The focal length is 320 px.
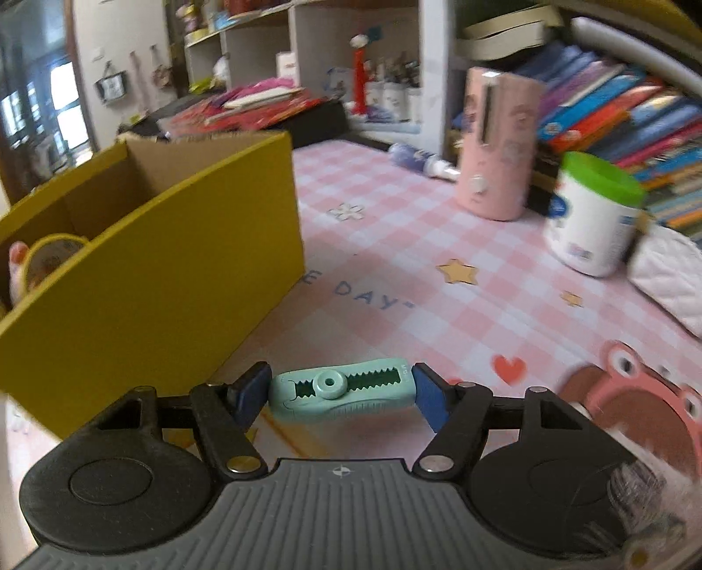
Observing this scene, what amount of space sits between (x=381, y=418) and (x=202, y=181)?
0.523ft

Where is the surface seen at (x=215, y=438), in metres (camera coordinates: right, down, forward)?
(-0.028, 0.033, 0.064)

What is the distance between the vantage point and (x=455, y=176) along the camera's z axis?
0.383 metres

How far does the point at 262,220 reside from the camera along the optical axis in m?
0.200

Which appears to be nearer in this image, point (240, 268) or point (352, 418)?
point (352, 418)

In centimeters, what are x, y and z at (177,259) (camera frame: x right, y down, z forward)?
(-8.0, -1.6, 14.9)

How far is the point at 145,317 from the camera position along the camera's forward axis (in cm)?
13.9

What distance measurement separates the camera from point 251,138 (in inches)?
8.05

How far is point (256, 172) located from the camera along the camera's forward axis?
0.592 feet

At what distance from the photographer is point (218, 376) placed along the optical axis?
7.84 inches

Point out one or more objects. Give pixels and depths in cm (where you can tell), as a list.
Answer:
- pink cylinder [498, 145]: 27.6 cm
- yellow box [154, 281]: 13.9 cm
- pink checked tablecloth [395, 246]: 29.8 cm
- mint-green eraser [342, 390]: 12.8 cm
- white quilted pouch [671, 272]
- green lid [603, 179]: 20.6 cm

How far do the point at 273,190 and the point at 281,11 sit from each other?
2.510 feet

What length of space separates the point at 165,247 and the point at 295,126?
460 mm

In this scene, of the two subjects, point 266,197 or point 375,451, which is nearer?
point 375,451

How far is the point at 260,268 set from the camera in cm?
21.4

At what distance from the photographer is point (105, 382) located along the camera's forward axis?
0.402 feet

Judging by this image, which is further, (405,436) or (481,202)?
(481,202)
